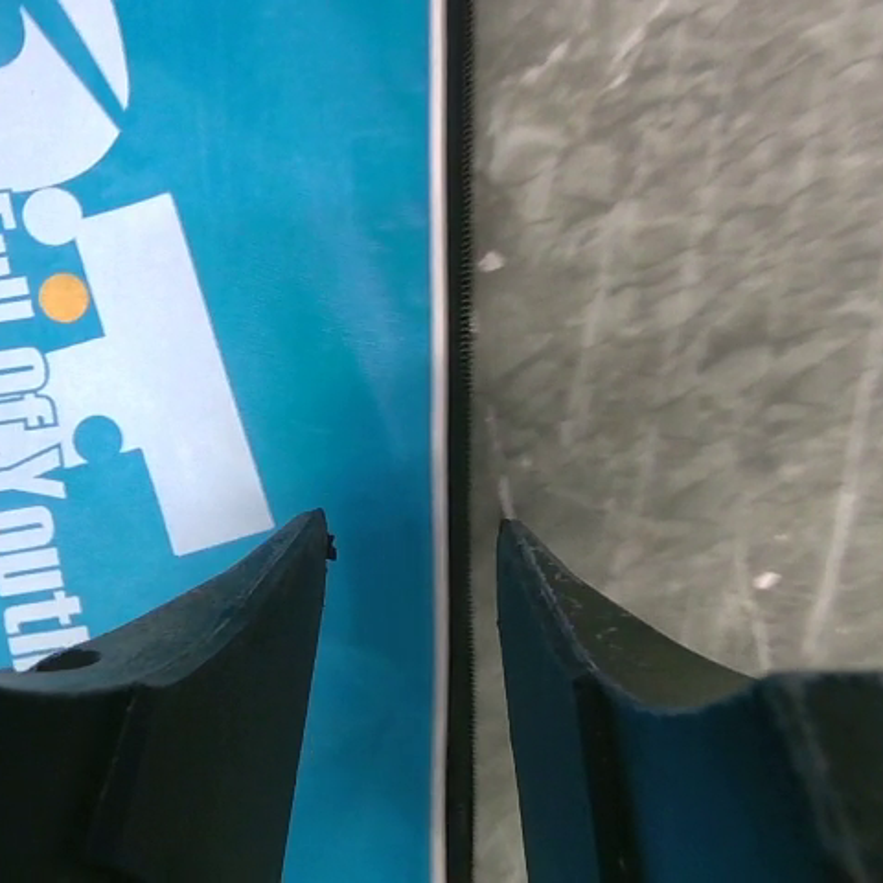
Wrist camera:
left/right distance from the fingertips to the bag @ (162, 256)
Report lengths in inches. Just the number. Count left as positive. +2.4
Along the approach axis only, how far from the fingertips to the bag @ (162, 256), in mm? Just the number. 59
